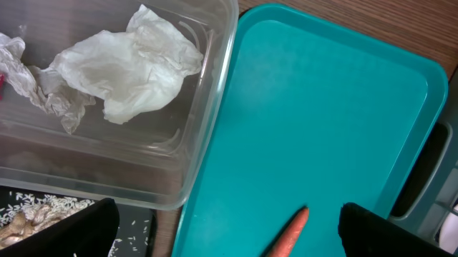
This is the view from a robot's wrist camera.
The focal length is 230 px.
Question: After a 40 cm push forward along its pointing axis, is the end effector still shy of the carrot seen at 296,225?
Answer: no

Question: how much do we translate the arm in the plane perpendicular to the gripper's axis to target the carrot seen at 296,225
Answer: right 9.5 cm, down 19.4 cm

